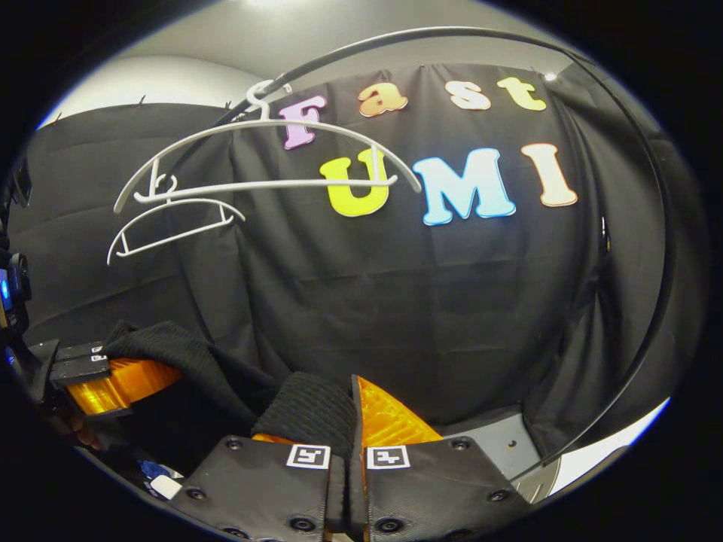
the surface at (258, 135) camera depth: 1.004 metres
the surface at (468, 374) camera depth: 0.819 metres
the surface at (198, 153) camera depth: 0.806 metres
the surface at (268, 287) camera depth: 1.052 metres
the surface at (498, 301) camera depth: 0.751 metres
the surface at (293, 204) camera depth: 0.987 metres
